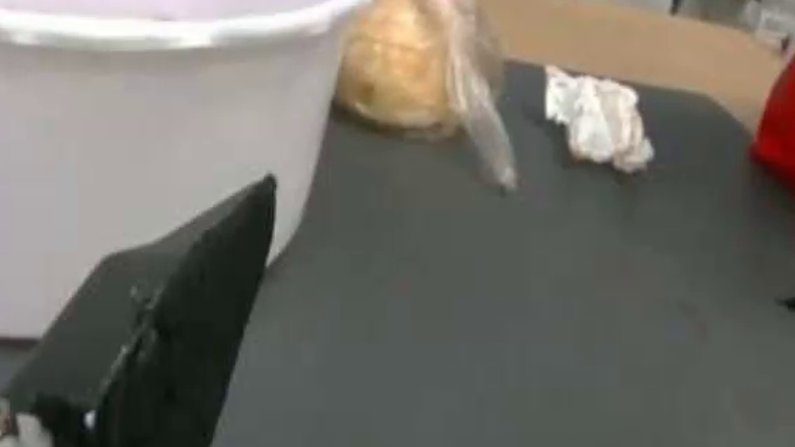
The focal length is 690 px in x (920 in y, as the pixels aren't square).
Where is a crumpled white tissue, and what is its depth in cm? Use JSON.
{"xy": [599, 117], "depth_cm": 44.0}
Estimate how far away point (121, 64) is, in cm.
18.0
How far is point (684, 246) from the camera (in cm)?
39.4
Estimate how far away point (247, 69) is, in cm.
20.8
